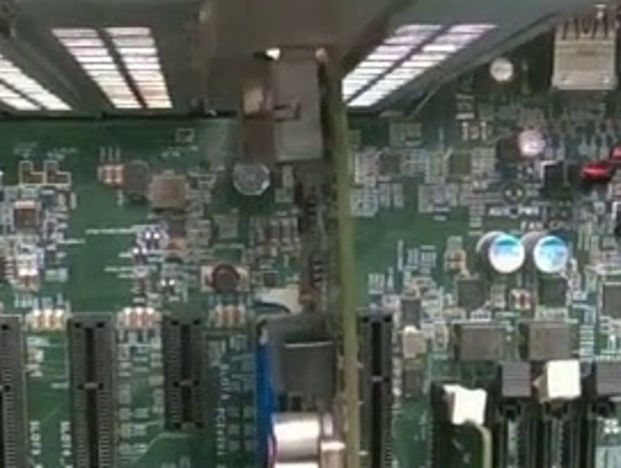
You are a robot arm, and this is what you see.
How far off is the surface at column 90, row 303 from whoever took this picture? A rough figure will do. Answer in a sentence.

Measured from the camera, the surface at column 90, row 303 is 20 cm away.

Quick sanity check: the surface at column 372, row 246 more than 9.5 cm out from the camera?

Yes

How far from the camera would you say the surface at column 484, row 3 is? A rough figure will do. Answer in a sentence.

The camera sees the surface at column 484, row 3 at a depth of 10 cm.

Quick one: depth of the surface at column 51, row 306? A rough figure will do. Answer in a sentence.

From where the picture was taken, the surface at column 51, row 306 is about 20 cm away.

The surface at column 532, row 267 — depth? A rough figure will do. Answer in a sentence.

From the lens, the surface at column 532, row 267 is about 20 cm away.

